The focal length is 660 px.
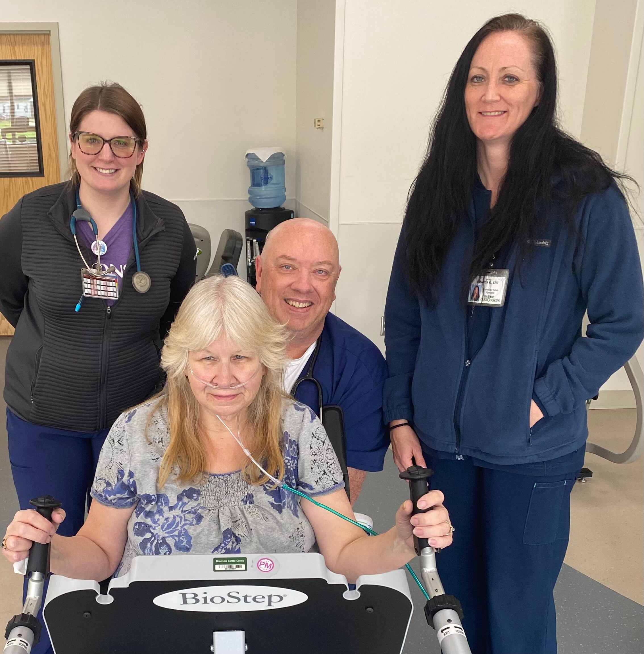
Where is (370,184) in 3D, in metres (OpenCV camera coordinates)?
(0.29, -0.86, 4.00)

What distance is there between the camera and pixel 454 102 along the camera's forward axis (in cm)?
164

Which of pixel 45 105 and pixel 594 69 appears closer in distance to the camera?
pixel 594 69

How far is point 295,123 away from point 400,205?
2005 mm

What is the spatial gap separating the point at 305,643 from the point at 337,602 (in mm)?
82

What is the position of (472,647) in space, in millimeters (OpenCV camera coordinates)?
(411, 874, 1811)

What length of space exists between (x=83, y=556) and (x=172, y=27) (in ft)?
16.2

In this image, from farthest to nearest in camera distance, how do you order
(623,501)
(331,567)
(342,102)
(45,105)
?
(45,105), (342,102), (623,501), (331,567)

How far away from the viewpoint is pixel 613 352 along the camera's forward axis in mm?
1517

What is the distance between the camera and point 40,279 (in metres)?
1.78

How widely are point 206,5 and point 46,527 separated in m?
5.15

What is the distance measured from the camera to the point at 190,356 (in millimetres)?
1415

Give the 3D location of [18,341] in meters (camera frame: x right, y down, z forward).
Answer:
(-0.85, 0.04, 1.86)

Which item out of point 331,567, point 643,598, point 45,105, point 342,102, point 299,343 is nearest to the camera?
point 331,567

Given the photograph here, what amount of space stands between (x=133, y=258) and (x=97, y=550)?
0.81 m

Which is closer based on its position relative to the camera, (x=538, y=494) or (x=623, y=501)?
(x=538, y=494)

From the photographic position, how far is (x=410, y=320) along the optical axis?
1832mm

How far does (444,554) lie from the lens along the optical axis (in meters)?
1.77

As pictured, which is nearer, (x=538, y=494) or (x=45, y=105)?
(x=538, y=494)

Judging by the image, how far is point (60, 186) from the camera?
6.18ft

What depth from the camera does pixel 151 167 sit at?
219 inches

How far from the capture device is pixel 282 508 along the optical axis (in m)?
1.44

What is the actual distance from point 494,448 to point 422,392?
0.75 feet
